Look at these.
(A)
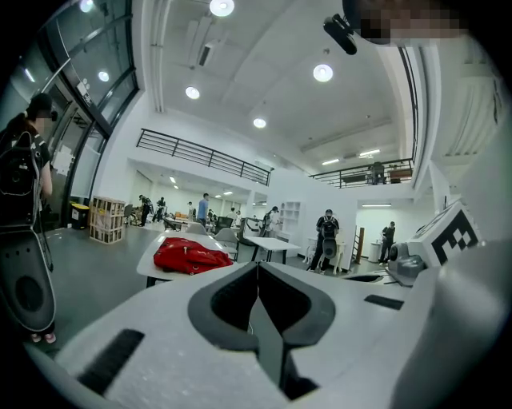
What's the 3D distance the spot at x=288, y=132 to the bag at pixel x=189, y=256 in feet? About 20.5 feet
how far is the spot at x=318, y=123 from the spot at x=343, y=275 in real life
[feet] About 18.3 feet
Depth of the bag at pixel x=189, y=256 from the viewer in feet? About 1.9 feet
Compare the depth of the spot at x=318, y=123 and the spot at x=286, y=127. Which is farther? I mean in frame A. The spot at x=286, y=127
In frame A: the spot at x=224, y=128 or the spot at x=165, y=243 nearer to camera The spot at x=165, y=243
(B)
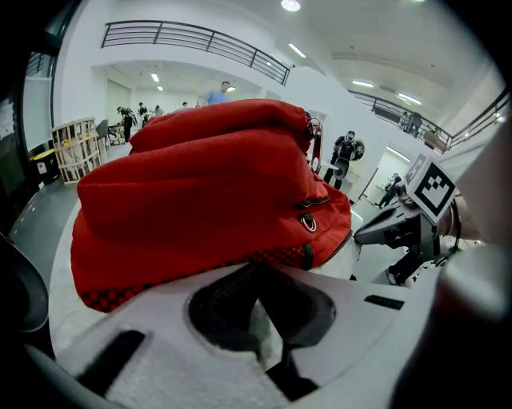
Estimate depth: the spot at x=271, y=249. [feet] About 0.4 feet
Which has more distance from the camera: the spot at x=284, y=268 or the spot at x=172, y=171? The spot at x=284, y=268
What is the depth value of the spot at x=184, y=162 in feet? About 0.2 feet
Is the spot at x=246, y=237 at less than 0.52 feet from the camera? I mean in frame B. Yes
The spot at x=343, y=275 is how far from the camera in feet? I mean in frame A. About 7.5 feet
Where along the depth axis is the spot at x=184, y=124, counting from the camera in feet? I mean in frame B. About 0.2 feet
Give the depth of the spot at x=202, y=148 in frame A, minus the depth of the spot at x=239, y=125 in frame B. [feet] 13.9 feet
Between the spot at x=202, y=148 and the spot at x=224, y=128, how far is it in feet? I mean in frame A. About 4.6 feet
